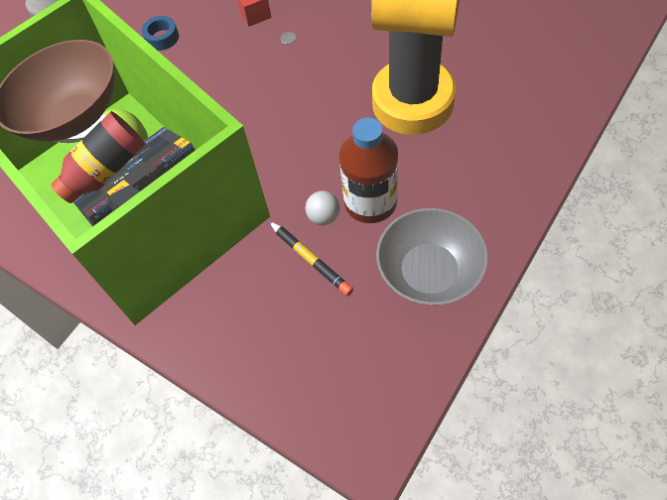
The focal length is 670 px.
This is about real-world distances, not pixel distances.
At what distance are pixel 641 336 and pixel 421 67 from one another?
108.0 centimetres

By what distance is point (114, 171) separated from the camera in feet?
2.361

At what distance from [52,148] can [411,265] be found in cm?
49.6

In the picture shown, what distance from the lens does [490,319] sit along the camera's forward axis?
2.341 ft

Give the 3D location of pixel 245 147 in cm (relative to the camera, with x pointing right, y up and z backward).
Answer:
(-8.9, 10.4, -67.2)

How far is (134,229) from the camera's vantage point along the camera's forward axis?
0.631 metres

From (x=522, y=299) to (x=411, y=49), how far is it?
1.019 meters

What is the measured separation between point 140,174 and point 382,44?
1.278 feet

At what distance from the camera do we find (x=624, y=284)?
63.96 inches

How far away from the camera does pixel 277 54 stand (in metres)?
0.922

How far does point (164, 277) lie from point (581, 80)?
1.870ft

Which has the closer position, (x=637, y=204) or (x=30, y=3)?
(x=30, y=3)

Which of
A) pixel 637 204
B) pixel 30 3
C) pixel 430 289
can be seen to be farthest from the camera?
pixel 637 204

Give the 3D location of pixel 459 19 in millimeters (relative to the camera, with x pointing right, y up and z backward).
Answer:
(172, 317, -926)

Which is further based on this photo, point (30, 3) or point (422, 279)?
point (30, 3)

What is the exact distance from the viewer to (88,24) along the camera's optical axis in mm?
791

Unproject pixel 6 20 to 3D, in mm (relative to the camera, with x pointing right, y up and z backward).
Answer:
(-497, 350, -999)

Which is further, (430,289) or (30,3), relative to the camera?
(30,3)

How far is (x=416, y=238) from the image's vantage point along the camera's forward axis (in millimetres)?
756

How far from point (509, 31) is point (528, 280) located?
859 millimetres

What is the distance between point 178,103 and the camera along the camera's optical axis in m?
0.738

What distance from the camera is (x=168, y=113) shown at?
805 millimetres

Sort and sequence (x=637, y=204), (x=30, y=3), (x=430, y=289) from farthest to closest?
(x=637, y=204) → (x=30, y=3) → (x=430, y=289)
